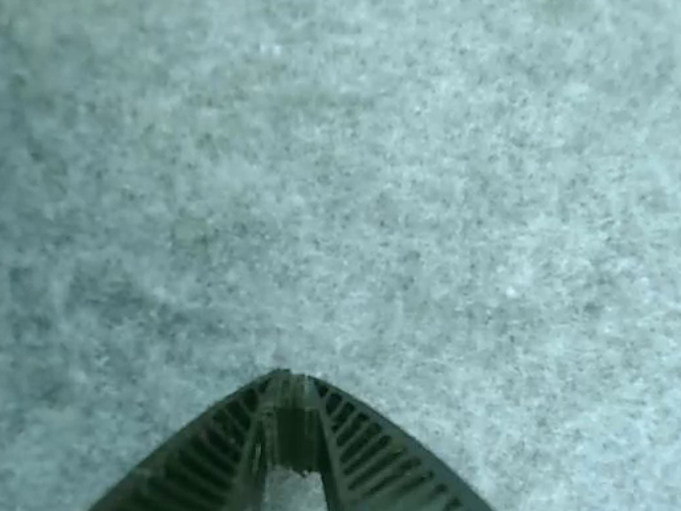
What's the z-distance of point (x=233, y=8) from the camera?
13.0 centimetres.
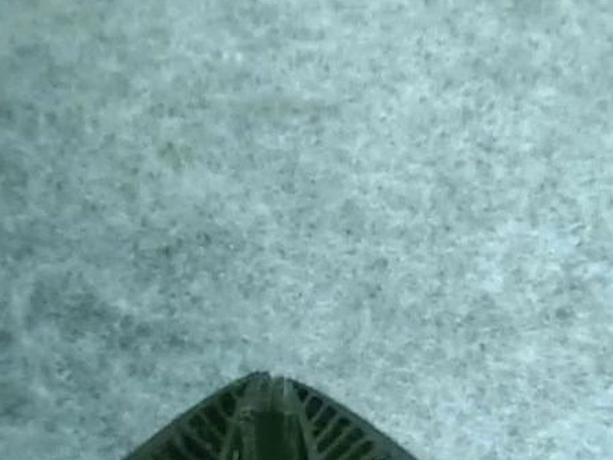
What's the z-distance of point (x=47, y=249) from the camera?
12.6 centimetres.
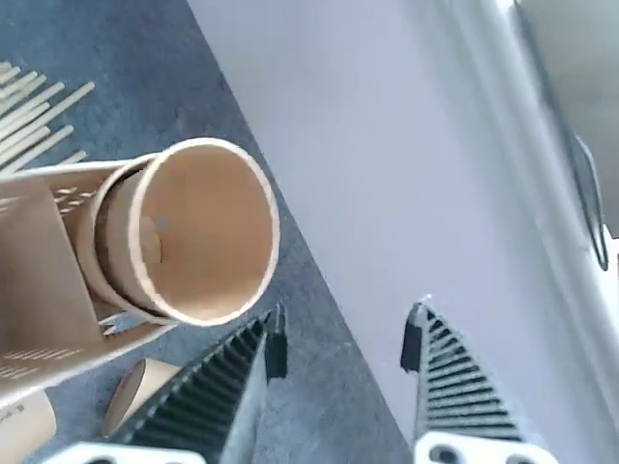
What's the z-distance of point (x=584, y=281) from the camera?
31.0 centimetres.
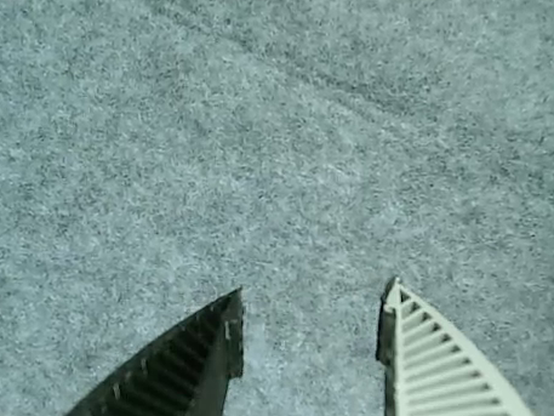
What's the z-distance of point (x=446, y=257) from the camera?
20.2 centimetres.
